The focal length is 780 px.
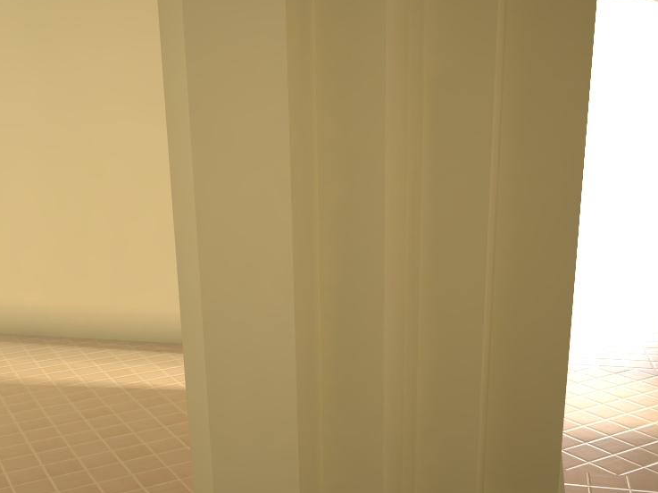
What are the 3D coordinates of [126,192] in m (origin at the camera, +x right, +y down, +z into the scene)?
(-2.58, -0.67, 10.11)

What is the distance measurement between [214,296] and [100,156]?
784 centimetres

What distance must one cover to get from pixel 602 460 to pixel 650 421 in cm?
115

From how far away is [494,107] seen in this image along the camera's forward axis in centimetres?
361

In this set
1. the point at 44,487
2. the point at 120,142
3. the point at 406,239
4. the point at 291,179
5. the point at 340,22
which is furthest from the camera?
the point at 120,142

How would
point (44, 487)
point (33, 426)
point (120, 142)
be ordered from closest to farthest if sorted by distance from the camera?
point (44, 487) → point (33, 426) → point (120, 142)

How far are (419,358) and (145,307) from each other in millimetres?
7103

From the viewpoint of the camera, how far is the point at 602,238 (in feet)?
63.2

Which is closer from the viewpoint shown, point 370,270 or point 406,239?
point 370,270

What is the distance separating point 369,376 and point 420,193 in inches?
37.5

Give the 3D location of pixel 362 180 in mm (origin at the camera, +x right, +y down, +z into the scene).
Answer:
(125, -237, 2967)

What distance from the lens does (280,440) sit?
282 centimetres

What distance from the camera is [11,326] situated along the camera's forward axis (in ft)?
35.6

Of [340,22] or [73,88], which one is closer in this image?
[340,22]

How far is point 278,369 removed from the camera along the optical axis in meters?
2.78

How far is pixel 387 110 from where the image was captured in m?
2.96

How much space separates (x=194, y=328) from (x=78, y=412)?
5.04 metres

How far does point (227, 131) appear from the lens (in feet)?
8.85

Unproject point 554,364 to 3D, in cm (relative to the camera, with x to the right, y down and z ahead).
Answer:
(134, 70, 463)

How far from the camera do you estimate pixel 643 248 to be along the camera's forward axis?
17494 millimetres

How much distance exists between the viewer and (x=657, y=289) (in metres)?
13.1

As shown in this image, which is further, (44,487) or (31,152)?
(31,152)

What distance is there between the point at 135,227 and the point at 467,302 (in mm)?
7189
